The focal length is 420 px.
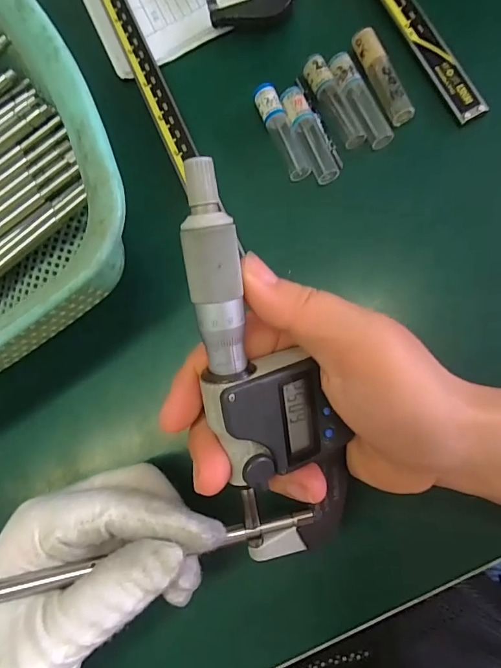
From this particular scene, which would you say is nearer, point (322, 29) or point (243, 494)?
point (243, 494)

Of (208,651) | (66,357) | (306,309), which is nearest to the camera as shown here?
(306,309)

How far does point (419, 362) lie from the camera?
0.14 m

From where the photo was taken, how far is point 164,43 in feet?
0.86

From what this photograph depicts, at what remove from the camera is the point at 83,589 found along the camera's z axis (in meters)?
0.15

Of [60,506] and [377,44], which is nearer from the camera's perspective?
[60,506]

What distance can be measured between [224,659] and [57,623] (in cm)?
10.4

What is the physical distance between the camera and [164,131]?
0.25 meters

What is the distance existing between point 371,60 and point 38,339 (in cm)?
24.1

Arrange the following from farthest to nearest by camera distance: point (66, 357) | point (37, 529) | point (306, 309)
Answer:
point (66, 357) → point (37, 529) → point (306, 309)

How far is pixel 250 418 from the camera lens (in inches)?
5.67

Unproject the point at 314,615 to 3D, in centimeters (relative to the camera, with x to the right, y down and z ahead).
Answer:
(3.3, 14.4, 21.4)

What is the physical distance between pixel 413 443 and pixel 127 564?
0.368 ft

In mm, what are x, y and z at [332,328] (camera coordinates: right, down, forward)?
(27, -2, 139)

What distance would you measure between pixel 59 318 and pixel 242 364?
4.88 inches

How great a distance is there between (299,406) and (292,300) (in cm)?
4.2

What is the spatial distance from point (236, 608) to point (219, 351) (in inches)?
6.16

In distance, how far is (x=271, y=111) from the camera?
0.24m

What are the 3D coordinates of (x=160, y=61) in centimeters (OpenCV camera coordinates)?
(-5.6, -16.9, 26.1)

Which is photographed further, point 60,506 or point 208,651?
point 208,651

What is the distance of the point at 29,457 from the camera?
251mm

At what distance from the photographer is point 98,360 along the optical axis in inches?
9.81

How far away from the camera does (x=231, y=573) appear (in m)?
0.23
